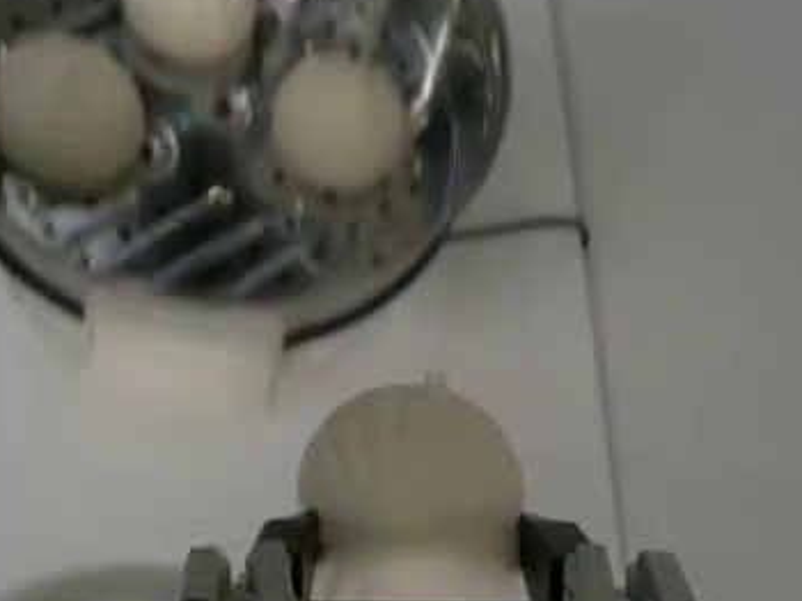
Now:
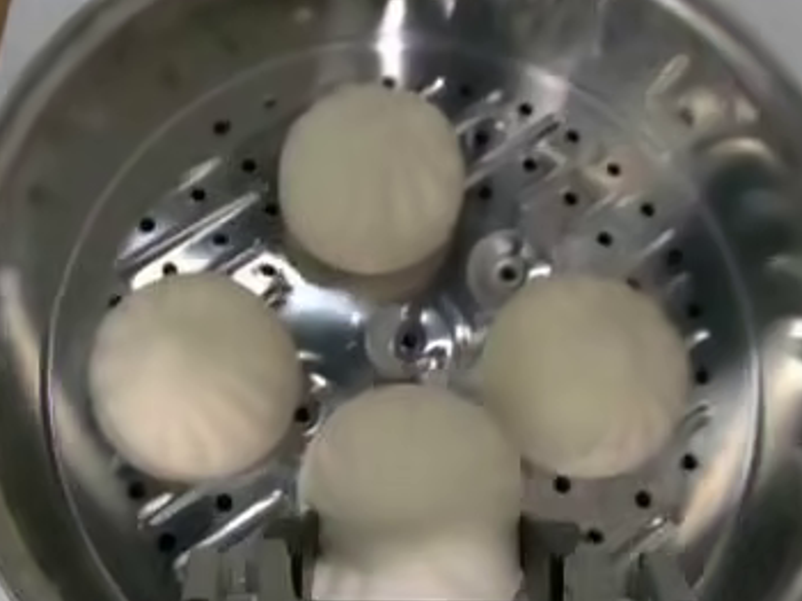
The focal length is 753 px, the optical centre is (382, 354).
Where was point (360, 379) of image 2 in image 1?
[188, 128]
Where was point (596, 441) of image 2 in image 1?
[346, 145]
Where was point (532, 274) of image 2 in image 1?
[306, 67]
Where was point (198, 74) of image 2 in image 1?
out of view
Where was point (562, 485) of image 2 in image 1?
[330, 196]
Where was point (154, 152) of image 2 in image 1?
out of view
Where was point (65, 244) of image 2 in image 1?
out of view
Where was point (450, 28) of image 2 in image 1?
out of view
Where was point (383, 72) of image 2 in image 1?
out of view
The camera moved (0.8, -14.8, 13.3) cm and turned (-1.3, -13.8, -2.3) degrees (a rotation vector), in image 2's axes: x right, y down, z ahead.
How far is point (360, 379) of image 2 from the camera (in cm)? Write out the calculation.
Match in image 1: (188, 128)
Lens distortion: small
With the camera's turn undone = (188, 128) rotated by (1.3, 13.8, 2.3) degrees = (382, 113)
Shift in y = 113 - 379 = -266 px
Pixels from centre = 113 - 354 = -241 px
Depth = (focal length * move down - pixels from centre * move ahead) / shift = (753 * (-14.8) - (-241) * 13.3) / (-266) = (-11144.4 - (-3205.3)) / (-266) = -7939.1 / (-266) = 29.8 cm
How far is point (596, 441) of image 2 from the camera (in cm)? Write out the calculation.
Match in image 1: (346, 145)
Lens distortion: small
With the camera's turn undone = (346, 145) rotated by (1.3, 13.8, 2.3) degrees = (539, 125)
Shift in y = 125 - 441 = -316 px
Pixels from centre = 125 - 354 = -229 px
Depth = (focal length * move down - pixels from centre * move ahead) / shift = (753 * (-14.8) - (-229) * 13.3) / (-316) = (-11144.4 - (-3045.7)) / (-316) = -8098.7 / (-316) = 25.6 cm
